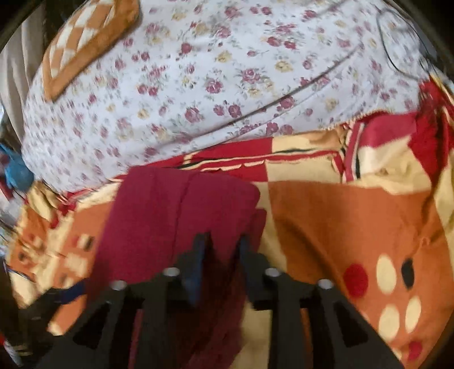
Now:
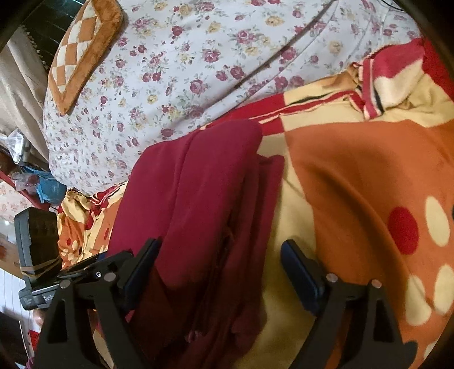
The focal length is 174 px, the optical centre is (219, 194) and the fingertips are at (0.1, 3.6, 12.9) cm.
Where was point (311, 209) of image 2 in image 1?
[286, 260]
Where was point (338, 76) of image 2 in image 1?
[326, 133]
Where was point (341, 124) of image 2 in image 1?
[319, 184]
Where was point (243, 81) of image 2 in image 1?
[237, 119]
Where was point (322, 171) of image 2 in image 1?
[295, 225]
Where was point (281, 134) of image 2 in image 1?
[265, 183]
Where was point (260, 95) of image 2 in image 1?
[249, 136]
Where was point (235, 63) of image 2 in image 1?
[235, 101]
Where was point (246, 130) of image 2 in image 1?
[245, 189]
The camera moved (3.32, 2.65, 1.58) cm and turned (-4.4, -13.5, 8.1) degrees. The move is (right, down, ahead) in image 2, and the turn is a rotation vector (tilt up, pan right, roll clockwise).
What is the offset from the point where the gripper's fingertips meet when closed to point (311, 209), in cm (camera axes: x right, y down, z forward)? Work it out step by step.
Same point in image 1: (286, 260)
Lens distortion: large, but it mostly cancels out here
Without the rotation = (286, 260) rotated by (4.4, 13.5, -8.1) degrees = (345, 239)
Shift in x = 345 - 311 = 34 px
Pixels from centre = 345 - 219 = 126 px
Depth = (focal length * move right - pixels from centre * move ahead) / shift = (174 * 3.32 - 126 * 1.58) / 34 = (577.68 - 199.08) / 34 = 378.6 / 34 = 11.1 cm
Right of the camera ≈ 6.6 cm
Down from the camera ≈ 1.1 cm
Offset = (right, down, depth) - fingertips = (6.6, 1.1, 11.1) - (0.1, 3.6, 12.9) = (6.5, -2.5, -1.8) cm
Between the fingers? no
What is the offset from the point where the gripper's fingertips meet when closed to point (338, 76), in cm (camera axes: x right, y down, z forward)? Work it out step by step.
Same point in image 1: (326, 133)
Lens distortion: too large to triangulate
Depth by eye ≈ 16.0 cm
Right of the camera ≈ 16.8 cm
Down from the camera ≈ -16.6 cm
Offset = (right, down, depth) - fingertips = (16.8, -16.6, 16.0) - (0.1, 3.6, 12.9) = (16.7, -20.2, 3.1) cm
Between the fingers? no
